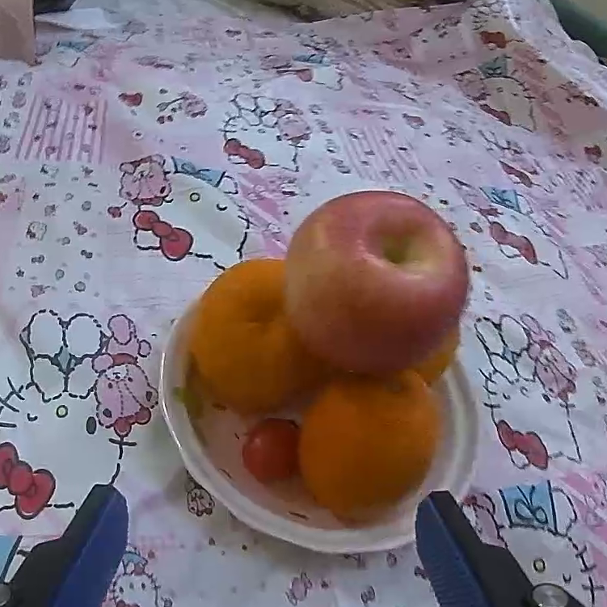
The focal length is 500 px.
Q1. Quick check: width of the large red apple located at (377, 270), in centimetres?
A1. ~7.7 cm.

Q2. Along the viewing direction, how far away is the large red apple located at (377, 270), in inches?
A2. ~7.3 in.

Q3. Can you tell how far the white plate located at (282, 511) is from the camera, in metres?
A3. ~0.252 m.

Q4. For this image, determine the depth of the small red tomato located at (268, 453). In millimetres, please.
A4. ~259 mm.

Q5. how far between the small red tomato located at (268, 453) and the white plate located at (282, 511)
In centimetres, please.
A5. ~3.2 cm.

